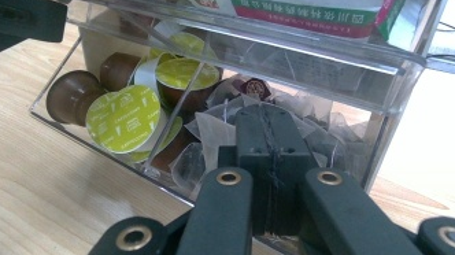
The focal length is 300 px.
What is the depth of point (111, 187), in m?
0.280
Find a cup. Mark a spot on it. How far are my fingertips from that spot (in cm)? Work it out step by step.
Where the fingertips would meet: pixel (258, 129), depth ~ 11.2 cm
Cup: pixel (119, 65), depth ~ 27.4 cm
Ahead = object depth - fingertip depth = 27.4 - 11.2 = 16.2 cm
Right of the fingertips ~ -11.5 cm
Down from the fingertips ~ -5.0 cm
Total distance = sqrt(ahead**2 + right**2 + down**2) = sqrt(16.2**2 + (-11.5)**2 + (-5.0)**2) = 20.5 cm
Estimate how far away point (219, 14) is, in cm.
13.9
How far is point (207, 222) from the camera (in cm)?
5.7
